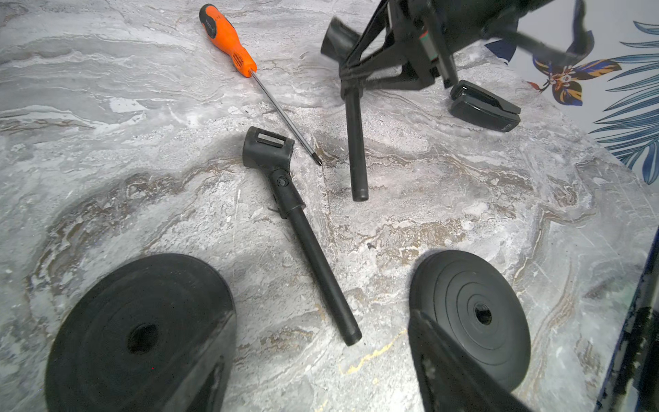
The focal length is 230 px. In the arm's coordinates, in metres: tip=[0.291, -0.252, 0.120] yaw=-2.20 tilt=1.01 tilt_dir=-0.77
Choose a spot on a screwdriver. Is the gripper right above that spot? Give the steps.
Screwdriver: at (220, 30)
Spot straight below the gripper: (296, 331)
Gap right in the picture: about -0.117 m
Gap up in the picture: about 0.305 m
Picture right, in the arm's axes = (cos(yaw), sin(yaw)) = (cos(-2.20), sin(-2.20)) = (-0.589, -0.808)
Picture up, in the arm's axes = (-sin(yaw), cos(yaw)) = (0.808, -0.589)
Move = gap right * picture right + gap up * picture up = -0.117 * (-0.589, -0.808) + 0.305 * (0.808, -0.589) = (0.315, -0.085) m
New position = tip + move = (0.291, -0.252) + (0.315, -0.085) = (0.606, -0.337) m
Length of the move = sqrt(0.315^2 + (-0.085)^2) = 0.326 m
Lined up (within 0.02 m)? 0.326 >= 0.02, so no
